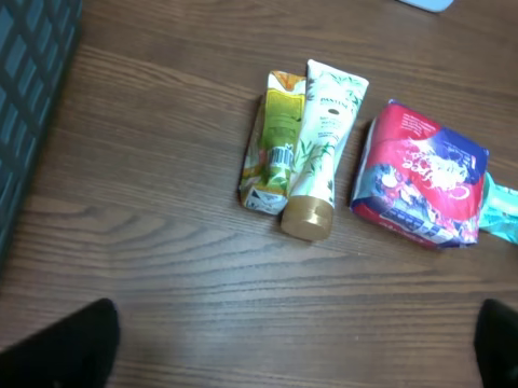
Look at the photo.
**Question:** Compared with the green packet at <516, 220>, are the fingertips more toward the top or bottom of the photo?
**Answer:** bottom

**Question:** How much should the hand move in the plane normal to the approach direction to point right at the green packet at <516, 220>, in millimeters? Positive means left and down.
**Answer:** [-263, 133]

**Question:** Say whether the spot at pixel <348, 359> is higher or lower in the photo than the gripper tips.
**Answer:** lower

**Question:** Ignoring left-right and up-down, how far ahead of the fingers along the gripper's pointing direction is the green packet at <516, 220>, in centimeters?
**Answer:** 28.1

